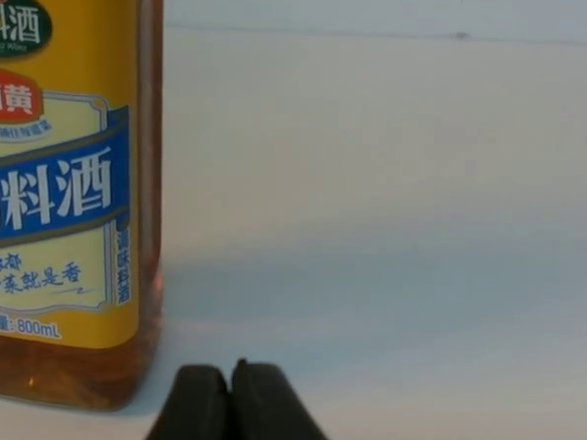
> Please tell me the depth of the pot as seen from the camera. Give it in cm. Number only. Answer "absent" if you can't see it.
absent
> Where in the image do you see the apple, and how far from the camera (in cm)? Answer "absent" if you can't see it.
absent
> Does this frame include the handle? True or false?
False
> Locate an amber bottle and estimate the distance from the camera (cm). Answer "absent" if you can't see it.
[15, 154], 25.0 centimeters
